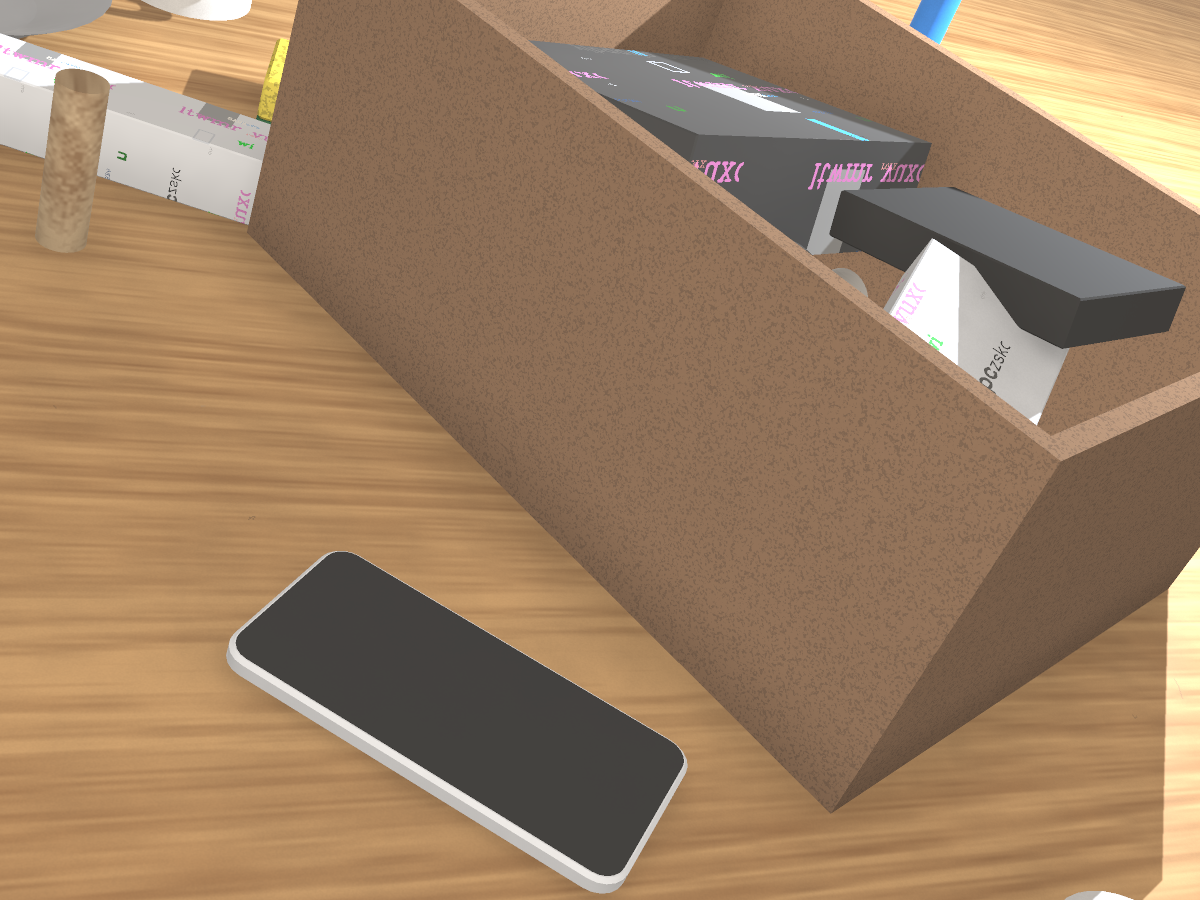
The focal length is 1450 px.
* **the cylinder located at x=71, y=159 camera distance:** 24.6 in
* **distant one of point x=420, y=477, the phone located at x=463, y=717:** point x=420, y=477
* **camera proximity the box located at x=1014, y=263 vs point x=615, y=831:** point x=615, y=831
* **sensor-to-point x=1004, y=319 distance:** 23.9 in
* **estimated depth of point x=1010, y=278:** 23.9 in
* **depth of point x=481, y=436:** 24.6 in
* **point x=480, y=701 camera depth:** 20.0 in
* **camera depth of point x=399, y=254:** 25.1 in
